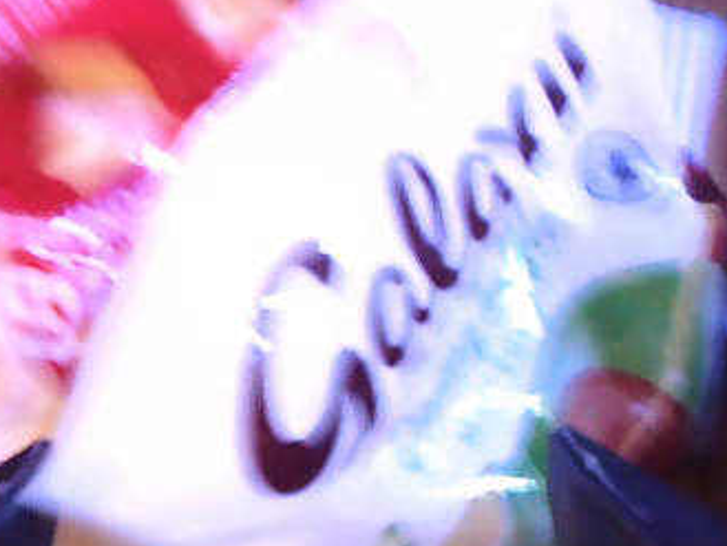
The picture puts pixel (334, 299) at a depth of 132 mm.
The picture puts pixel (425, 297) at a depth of 140 mm.
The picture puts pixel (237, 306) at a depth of 127 mm.
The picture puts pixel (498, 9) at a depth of 147 mm.
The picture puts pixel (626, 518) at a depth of 110 mm.
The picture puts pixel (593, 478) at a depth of 119 mm.
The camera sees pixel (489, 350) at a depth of 148 mm.
